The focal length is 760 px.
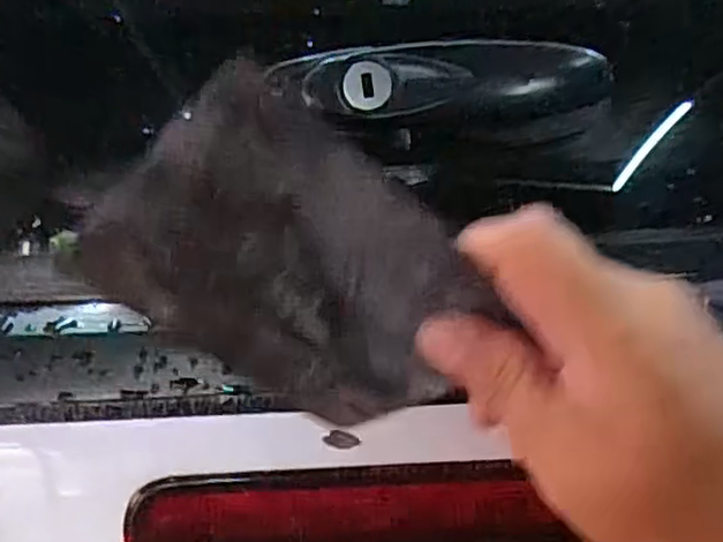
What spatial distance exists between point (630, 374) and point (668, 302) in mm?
27

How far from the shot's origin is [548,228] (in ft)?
0.69

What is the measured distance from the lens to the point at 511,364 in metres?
0.23

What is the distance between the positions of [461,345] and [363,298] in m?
0.03

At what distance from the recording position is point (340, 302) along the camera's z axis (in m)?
0.23

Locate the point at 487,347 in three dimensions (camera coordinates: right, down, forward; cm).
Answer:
(3.8, 2.3, 23.0)

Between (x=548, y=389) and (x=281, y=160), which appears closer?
(x=281, y=160)

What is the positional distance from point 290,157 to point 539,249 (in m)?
0.07

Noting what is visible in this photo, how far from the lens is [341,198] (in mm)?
201

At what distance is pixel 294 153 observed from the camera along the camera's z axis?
0.19 metres

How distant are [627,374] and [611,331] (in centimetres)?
1.2

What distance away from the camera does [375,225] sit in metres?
0.21

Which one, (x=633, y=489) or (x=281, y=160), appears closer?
(x=281, y=160)

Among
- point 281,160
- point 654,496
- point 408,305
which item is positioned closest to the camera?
point 281,160

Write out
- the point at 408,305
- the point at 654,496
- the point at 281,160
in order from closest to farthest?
the point at 281,160 < the point at 654,496 < the point at 408,305

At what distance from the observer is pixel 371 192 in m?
0.20

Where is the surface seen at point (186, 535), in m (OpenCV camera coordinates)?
(-0.072, 0.108, 0.308)

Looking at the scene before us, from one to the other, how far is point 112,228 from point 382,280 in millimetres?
78

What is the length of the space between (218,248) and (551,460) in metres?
0.11

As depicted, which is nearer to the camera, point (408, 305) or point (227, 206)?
point (227, 206)

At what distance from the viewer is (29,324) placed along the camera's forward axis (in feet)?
0.94

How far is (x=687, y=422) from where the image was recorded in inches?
7.95

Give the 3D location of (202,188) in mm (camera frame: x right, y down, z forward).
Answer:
(-41, -21, 196)
